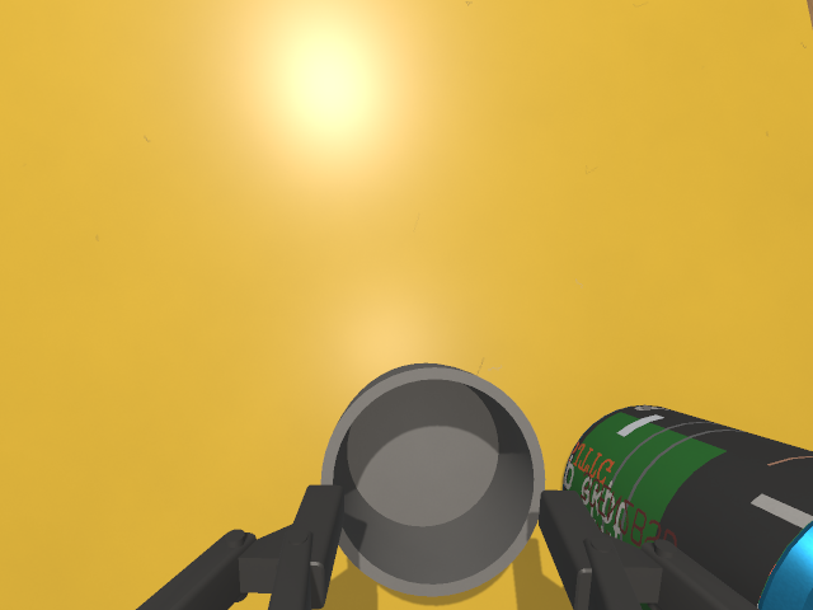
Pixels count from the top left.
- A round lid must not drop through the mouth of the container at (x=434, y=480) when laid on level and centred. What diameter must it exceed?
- approx. 0.07 m
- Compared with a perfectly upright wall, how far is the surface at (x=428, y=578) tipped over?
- approx. 3°
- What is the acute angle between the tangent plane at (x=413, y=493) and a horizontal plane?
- approx. 0°
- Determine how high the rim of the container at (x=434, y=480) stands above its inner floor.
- approx. 0.04 m
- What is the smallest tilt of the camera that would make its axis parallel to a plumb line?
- approx. 4°
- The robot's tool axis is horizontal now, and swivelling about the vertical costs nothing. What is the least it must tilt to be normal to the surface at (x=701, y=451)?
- approx. 0°
